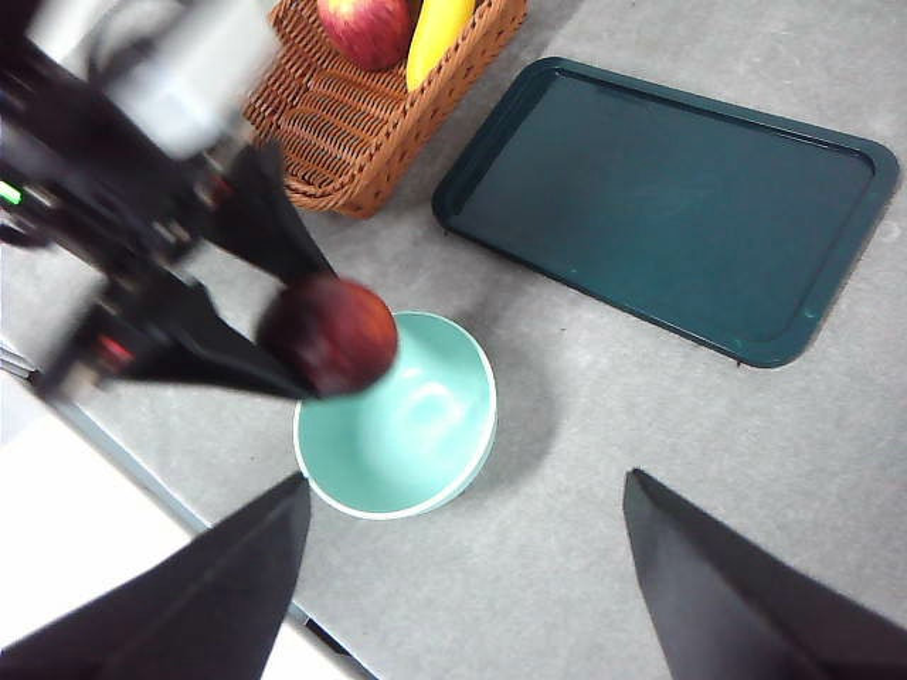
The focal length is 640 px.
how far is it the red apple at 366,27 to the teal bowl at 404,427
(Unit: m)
0.309m
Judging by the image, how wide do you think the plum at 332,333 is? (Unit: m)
0.054m
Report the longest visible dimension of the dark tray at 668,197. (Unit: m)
0.271m
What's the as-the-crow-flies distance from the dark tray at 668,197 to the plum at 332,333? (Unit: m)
0.259m
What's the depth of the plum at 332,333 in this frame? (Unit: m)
0.262m
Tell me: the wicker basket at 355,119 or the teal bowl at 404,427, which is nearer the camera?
the teal bowl
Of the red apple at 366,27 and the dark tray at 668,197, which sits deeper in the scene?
the red apple
